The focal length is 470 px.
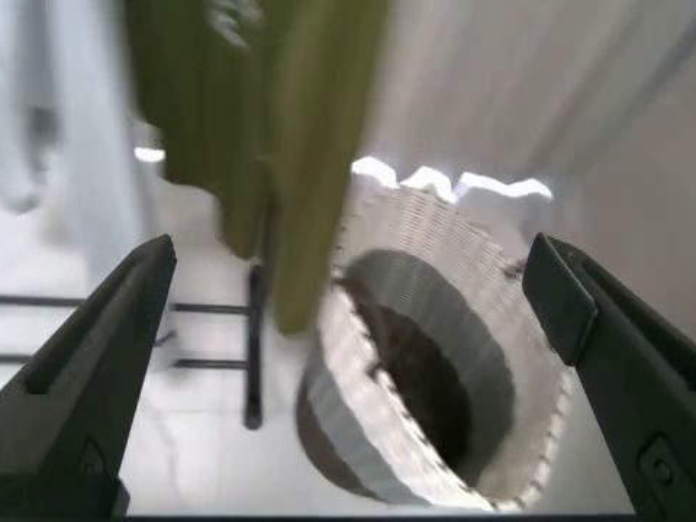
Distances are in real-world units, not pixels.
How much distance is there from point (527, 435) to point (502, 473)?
67 millimetres

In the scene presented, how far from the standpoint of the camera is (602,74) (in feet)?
4.63

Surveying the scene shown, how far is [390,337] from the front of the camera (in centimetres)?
106.1

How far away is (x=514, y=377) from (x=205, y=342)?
66.8 cm

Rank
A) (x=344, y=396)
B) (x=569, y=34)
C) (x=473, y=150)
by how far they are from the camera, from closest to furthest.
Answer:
(x=344, y=396), (x=569, y=34), (x=473, y=150)

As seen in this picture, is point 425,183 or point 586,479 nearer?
point 586,479

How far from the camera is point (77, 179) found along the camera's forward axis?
0.47 m

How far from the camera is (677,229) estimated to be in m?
1.18

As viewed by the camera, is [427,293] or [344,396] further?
[427,293]

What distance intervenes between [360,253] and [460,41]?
73.1cm

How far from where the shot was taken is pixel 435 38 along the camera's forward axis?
1257 millimetres

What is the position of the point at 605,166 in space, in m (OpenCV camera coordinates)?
(0.751, -0.279, 1.420)

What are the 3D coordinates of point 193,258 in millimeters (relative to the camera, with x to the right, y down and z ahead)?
(-412, -6, 1215)

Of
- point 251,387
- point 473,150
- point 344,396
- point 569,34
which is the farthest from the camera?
point 473,150

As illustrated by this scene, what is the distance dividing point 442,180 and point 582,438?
2.990ft

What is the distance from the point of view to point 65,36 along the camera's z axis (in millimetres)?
356

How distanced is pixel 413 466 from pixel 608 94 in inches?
53.07

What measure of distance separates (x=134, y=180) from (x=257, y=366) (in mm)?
678

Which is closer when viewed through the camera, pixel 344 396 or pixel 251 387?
pixel 344 396

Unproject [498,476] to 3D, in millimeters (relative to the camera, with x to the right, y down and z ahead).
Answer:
(223, 322, 713)

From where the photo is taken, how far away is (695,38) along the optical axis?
1.20 metres

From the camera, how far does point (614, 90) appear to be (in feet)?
4.81

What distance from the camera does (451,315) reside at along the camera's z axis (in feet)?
3.29
